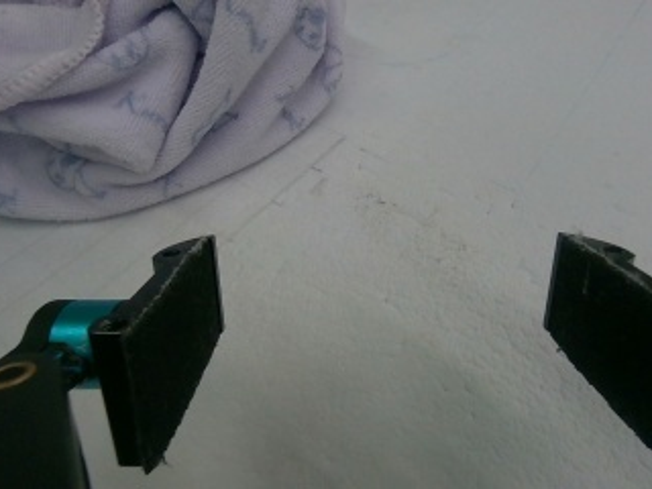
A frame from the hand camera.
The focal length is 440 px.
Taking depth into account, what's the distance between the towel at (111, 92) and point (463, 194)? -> 5.2 inches
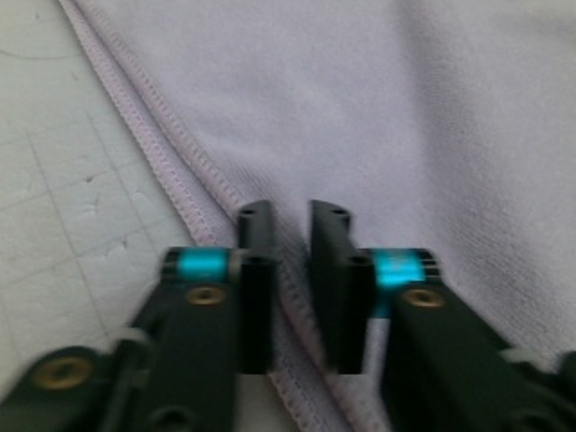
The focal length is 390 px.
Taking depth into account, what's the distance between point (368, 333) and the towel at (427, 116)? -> 4.2 inches
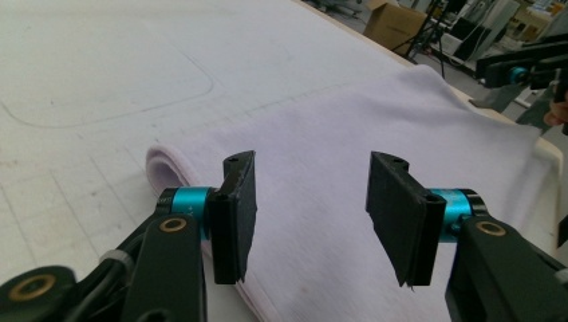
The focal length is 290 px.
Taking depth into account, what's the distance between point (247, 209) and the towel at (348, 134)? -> 7.4 inches
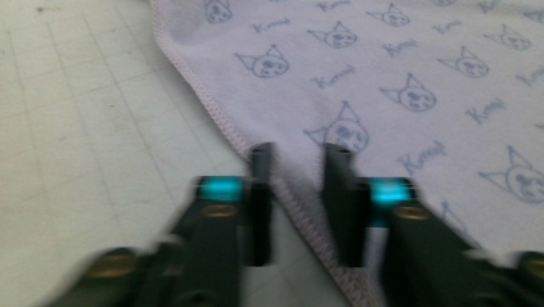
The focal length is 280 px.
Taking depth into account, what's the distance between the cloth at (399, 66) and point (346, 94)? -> 2.0 inches
